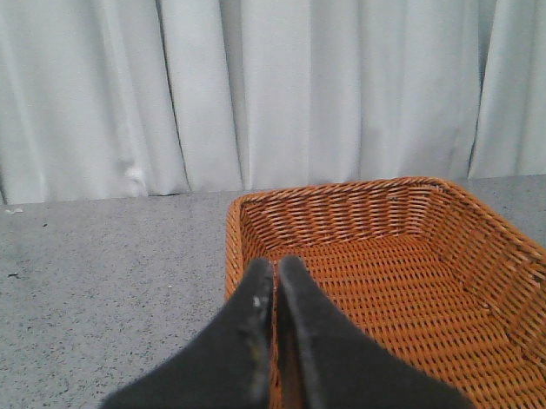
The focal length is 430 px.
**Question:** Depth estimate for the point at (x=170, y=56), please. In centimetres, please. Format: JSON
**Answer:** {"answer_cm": 57.7}

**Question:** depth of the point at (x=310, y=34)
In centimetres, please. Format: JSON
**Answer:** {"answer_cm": 55.9}

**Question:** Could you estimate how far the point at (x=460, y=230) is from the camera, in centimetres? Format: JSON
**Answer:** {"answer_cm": 41.5}

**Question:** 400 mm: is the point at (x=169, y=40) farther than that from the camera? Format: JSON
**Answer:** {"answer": true}

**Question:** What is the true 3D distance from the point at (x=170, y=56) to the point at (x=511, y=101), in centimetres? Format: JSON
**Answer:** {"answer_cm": 48.5}

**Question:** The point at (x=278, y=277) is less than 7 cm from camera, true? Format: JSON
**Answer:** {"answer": false}

